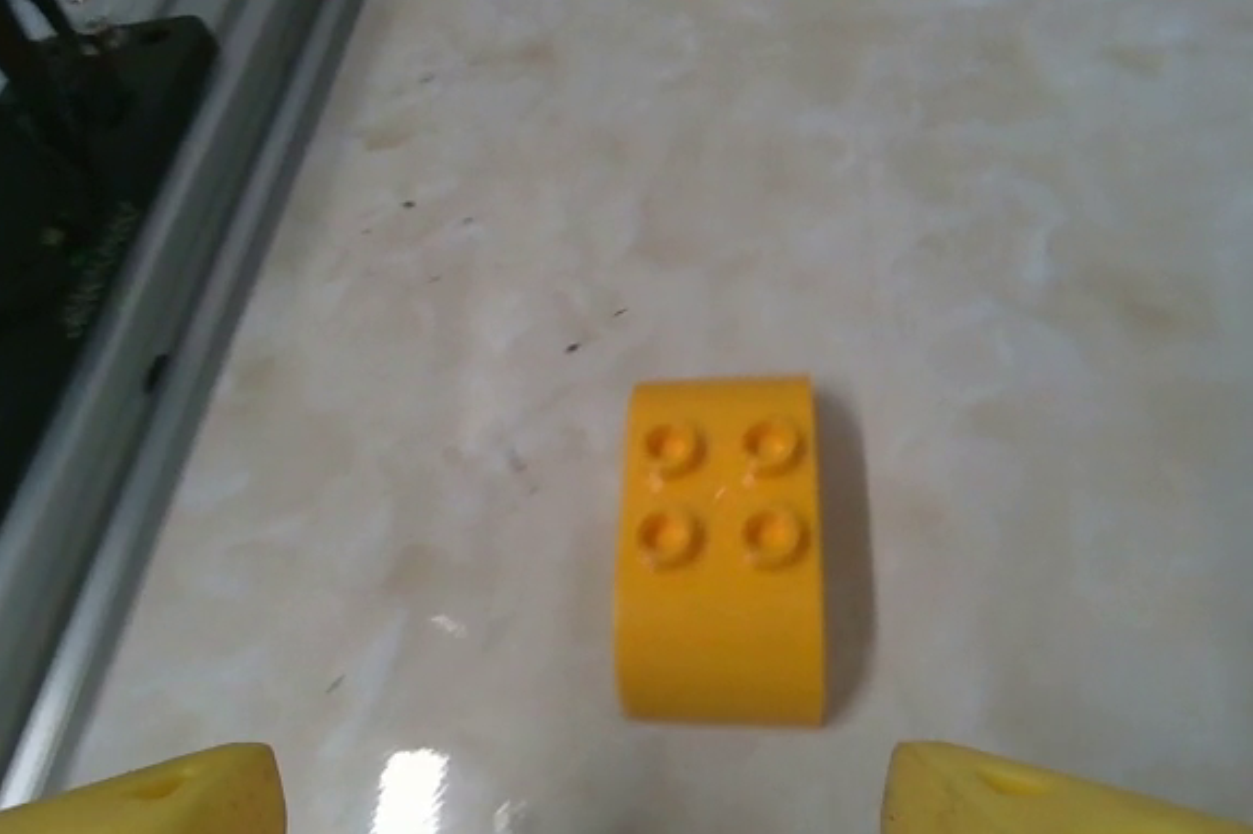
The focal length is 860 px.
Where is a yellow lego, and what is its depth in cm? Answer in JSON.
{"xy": [728, 552], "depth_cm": 13.4}
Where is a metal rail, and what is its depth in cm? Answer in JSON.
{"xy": [123, 412], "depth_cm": 20.4}
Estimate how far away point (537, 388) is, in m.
0.18
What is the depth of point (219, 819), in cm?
7.9
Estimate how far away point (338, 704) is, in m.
0.15
